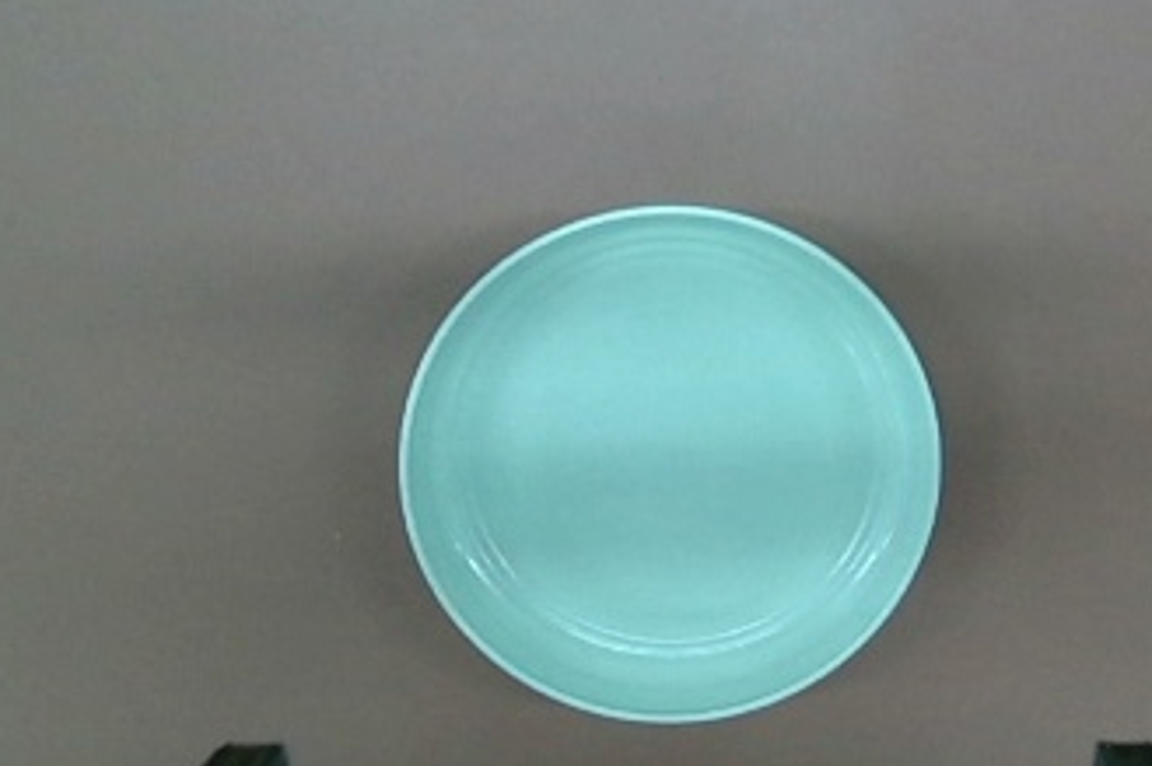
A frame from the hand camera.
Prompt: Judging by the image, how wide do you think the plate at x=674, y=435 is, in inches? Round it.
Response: About 8 in

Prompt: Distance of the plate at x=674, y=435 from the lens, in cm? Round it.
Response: About 52 cm

